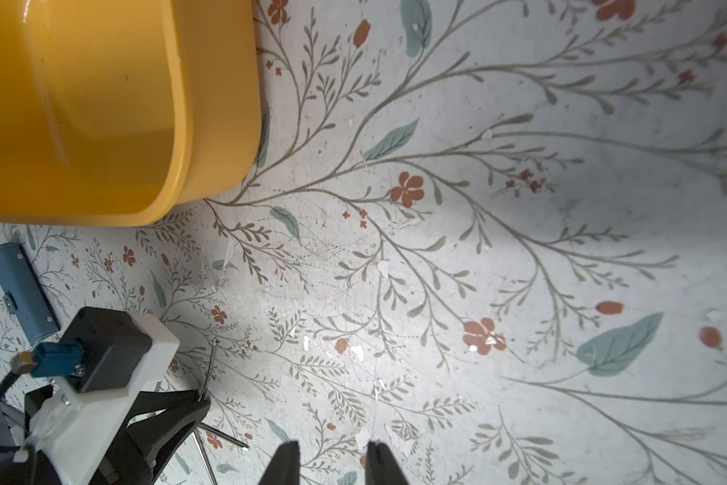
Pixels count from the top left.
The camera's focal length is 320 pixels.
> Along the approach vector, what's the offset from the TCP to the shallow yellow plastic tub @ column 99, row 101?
20.1 centimetres ahead.
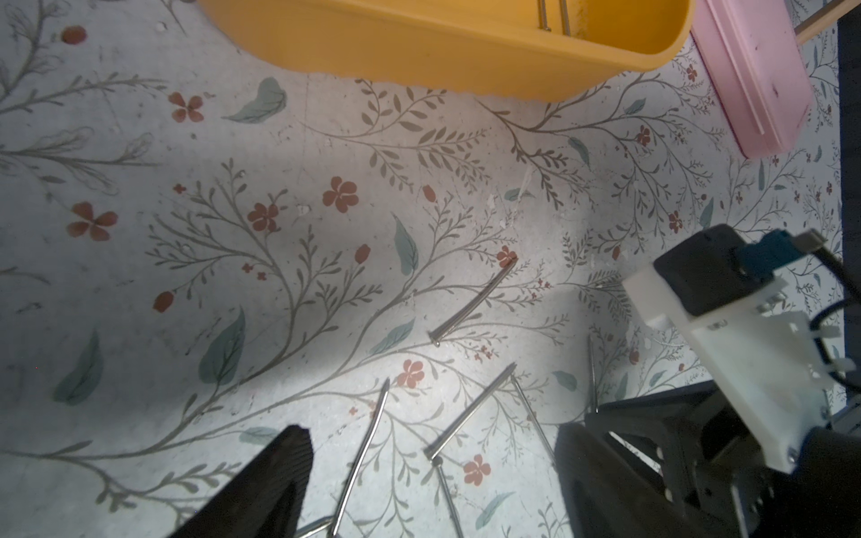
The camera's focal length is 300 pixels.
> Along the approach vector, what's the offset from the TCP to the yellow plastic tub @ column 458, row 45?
8.6 centimetres ahead.
